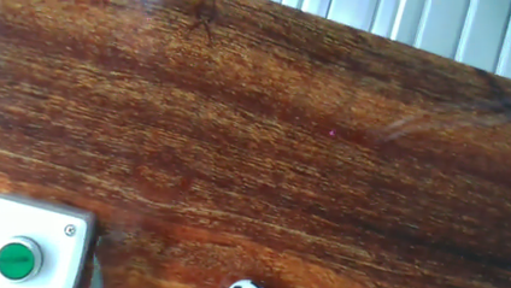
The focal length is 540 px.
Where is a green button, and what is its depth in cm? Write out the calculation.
Position in the image: (15, 259)
Edge pixels: (2, 247), (29, 275)
Size in the image = √((29 - 2)² + (275 - 247)²) = 39 px
Physical size ≈ 2.4 cm
Distance from the camera = focal length × physical size / size in the image = 540 × 2.4 / 39 = 33.2 cm
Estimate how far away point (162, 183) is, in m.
0.43
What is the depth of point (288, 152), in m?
0.45
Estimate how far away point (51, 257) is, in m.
0.36
